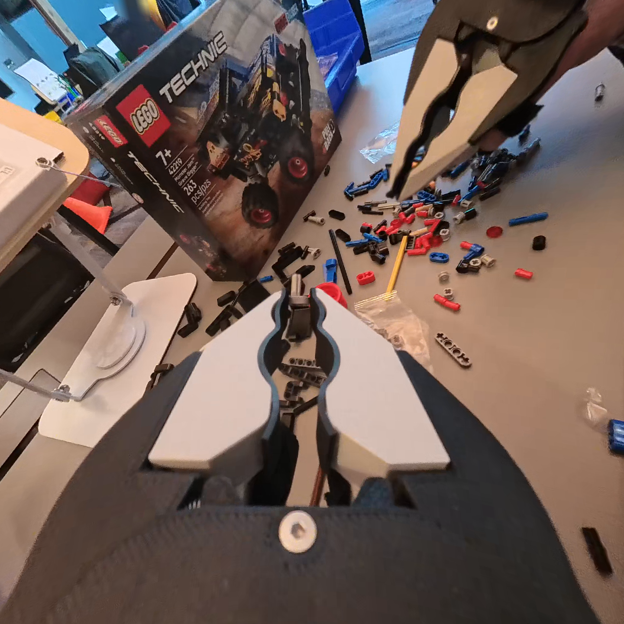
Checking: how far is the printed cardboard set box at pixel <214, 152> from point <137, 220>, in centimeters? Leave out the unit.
292.6
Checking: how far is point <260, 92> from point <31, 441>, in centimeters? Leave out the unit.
46.8
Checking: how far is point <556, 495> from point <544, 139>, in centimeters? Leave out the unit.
29.9
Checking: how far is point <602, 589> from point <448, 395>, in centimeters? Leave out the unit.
14.0
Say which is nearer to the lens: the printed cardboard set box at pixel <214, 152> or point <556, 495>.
point <556, 495>
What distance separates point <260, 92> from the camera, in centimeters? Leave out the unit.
30.7
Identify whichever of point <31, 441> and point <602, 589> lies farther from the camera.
point <31, 441>
